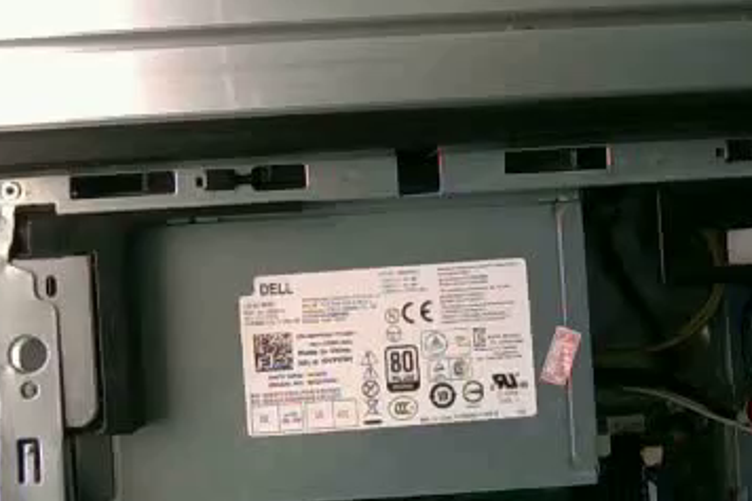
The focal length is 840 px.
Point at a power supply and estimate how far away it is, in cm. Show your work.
Position in the image: (351, 362)
Opposite edges: (140, 366), (549, 341)
Size in pixels = √((549 - 140)² + (366 - 341)²) = 410 px
Real size ≈ 10.9 cm
Depth = focal length · real size / size in pixels = 840 · 10.9 / 410 = 22.3 cm
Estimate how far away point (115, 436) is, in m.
0.219
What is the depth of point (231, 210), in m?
0.218
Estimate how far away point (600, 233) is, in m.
0.374
